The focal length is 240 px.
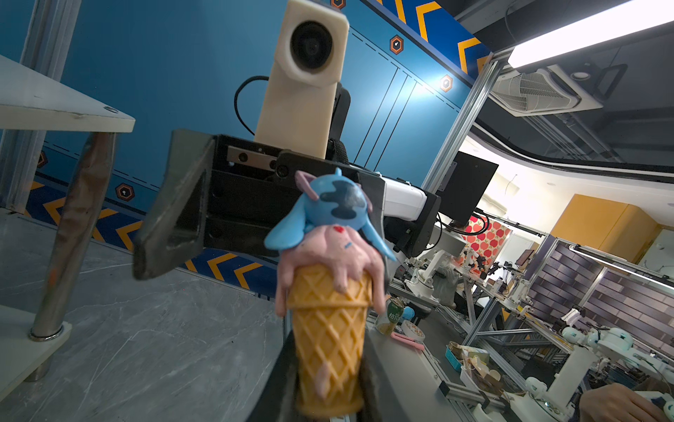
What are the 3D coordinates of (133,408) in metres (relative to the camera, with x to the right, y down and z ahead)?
(-0.278, 0.269, 0.336)

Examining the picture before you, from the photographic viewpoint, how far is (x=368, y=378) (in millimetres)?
65

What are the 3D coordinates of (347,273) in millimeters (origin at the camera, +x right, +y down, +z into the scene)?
(6, 19, 73)

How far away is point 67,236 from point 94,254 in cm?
36.0

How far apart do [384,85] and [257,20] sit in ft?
1.221

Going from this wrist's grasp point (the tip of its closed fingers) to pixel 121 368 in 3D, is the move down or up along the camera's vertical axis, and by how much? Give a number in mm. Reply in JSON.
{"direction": "down", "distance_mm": 188}

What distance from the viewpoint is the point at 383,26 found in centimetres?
64.7

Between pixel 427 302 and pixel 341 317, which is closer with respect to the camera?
pixel 341 317

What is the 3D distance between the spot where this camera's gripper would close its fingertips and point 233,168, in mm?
118

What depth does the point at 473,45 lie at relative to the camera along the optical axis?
69.3 centimetres

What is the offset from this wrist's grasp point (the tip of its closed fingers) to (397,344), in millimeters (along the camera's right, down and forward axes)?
(241, 397, 727)

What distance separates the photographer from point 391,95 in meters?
0.694

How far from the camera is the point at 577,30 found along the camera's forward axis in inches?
20.10

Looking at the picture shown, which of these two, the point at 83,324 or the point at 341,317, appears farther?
the point at 83,324

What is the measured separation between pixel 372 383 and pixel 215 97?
28.22 inches

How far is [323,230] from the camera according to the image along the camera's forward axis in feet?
0.265

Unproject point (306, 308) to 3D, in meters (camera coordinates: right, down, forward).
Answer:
(-0.007, 0.029, 0.072)

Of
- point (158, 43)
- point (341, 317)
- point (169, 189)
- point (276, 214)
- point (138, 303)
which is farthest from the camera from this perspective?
point (158, 43)

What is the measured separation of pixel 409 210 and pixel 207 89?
583 mm

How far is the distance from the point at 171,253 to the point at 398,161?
2.373ft

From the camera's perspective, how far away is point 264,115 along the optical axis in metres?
0.152

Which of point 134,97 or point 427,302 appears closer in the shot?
point 134,97

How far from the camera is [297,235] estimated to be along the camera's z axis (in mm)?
80

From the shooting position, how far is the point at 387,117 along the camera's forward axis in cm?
70.5

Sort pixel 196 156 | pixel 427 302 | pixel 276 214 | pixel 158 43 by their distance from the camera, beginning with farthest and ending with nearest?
pixel 427 302, pixel 158 43, pixel 276 214, pixel 196 156

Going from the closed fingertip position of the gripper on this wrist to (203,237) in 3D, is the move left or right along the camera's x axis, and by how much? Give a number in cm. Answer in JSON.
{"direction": "left", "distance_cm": 7.7}

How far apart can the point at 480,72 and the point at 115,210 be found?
111.5 cm
